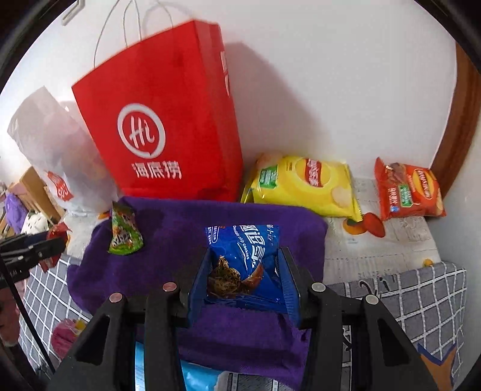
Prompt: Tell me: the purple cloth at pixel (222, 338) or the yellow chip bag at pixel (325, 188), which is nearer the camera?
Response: purple cloth

